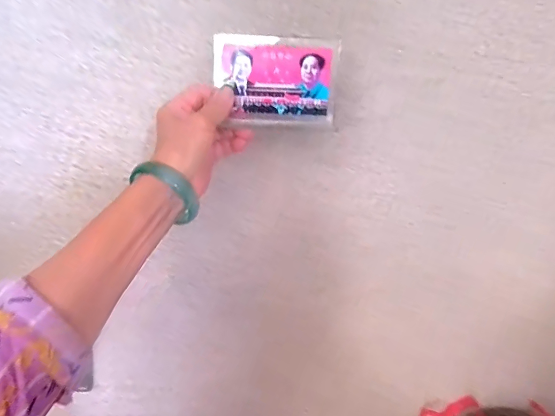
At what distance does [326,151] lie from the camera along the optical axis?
470mm

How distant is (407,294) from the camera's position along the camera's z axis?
21.74 inches

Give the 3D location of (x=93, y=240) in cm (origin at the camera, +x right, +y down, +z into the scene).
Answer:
(-13.6, 2.4, 28.9)

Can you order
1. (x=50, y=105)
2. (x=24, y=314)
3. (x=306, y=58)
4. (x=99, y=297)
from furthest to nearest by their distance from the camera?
(x=50, y=105), (x=306, y=58), (x=99, y=297), (x=24, y=314)

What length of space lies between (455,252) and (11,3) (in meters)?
0.59

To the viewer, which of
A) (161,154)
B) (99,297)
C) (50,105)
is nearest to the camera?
(99,297)

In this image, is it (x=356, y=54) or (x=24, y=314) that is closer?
(x=24, y=314)

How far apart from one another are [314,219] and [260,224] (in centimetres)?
7.1

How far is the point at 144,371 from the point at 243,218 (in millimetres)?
268

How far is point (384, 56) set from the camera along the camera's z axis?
0.44 m

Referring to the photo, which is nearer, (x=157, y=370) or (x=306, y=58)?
(x=306, y=58)

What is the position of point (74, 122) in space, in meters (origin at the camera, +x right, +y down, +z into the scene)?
(-0.223, -0.094, 0.426)

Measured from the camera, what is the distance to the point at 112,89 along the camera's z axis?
417mm

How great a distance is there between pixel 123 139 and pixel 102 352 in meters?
0.29

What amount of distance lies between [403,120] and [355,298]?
9.78 inches

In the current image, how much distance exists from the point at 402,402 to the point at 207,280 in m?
0.36

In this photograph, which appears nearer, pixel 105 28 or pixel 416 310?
pixel 105 28

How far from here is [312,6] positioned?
41.0 centimetres

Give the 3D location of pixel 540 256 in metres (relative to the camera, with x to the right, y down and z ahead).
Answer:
(0.382, 0.070, 0.566)

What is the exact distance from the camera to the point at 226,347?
54.6 centimetres

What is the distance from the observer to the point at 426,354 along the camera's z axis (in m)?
0.60

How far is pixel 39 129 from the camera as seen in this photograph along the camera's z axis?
16.65 inches

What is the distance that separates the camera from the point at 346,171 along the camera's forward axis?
0.48m
